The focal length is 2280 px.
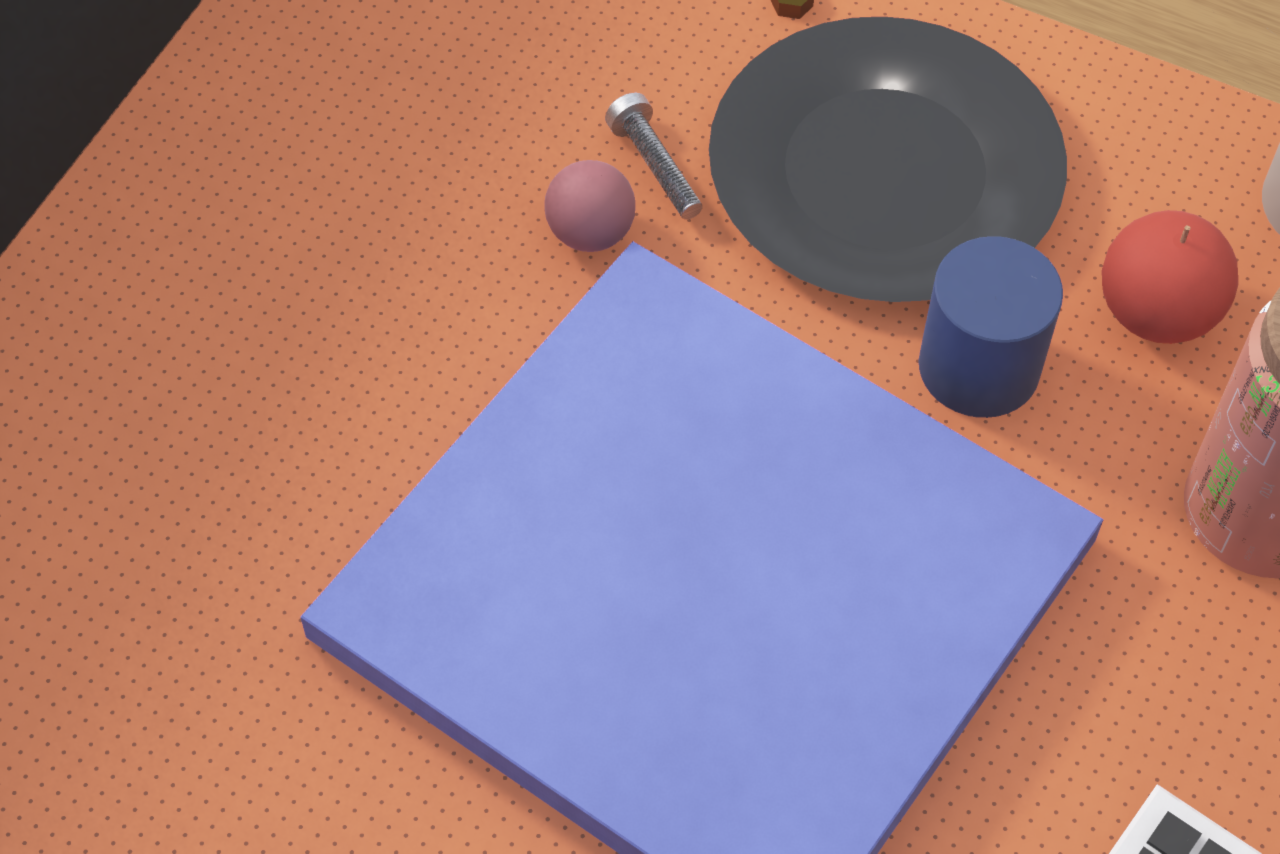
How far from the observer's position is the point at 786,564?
970 mm

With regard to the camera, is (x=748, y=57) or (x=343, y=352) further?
(x=748, y=57)

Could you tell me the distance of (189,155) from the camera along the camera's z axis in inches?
43.59

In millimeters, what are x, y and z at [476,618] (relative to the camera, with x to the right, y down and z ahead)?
(-69, 80, 956)

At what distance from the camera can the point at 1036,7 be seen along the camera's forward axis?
2.077 metres

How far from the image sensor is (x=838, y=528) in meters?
0.979

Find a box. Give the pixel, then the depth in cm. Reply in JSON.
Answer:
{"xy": [703, 581], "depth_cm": 96.6}

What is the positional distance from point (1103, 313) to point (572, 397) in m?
0.255

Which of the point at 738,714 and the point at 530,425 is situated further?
the point at 530,425

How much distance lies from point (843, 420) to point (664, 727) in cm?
16.7

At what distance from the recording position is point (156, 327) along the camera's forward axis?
1.056m

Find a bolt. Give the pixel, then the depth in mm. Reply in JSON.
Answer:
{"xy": [637, 126], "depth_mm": 1098}

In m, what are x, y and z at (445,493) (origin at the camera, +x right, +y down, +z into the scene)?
(-0.084, 0.029, 0.987)

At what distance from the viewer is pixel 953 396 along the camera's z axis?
1025 mm

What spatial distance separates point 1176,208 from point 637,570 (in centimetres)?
33.3

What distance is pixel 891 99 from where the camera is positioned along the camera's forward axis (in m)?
1.123

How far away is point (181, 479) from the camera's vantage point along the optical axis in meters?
1.014

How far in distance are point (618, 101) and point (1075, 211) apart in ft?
0.742
